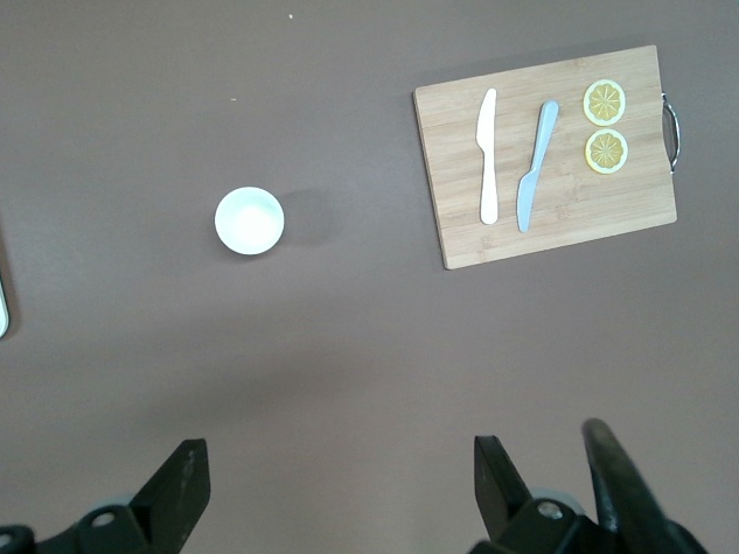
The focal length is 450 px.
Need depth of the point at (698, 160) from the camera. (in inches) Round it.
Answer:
24 in
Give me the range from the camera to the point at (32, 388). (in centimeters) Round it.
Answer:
58 cm
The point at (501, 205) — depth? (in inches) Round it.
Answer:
23 in
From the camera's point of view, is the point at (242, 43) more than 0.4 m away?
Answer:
Yes
